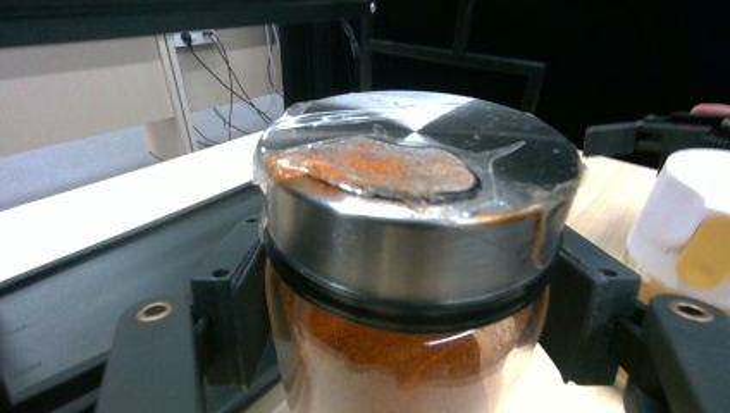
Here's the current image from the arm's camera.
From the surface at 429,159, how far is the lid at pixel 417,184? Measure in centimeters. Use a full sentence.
The distance separating the surface at 429,159 and the lid at pixel 417,184 is roughly 1.0 centimeters.
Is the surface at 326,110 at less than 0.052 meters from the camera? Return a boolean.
false
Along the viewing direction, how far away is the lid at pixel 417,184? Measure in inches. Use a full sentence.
From where the picture was taken, the lid at pixel 417,184 is about 2.4 inches away.
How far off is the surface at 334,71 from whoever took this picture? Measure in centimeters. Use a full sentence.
The distance between the lens and the surface at 334,71 is 143.7 centimeters.
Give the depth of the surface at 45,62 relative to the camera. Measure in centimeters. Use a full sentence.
The surface at 45,62 appears at a camera distance of 121.6 centimeters.
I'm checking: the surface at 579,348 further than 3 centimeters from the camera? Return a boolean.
true
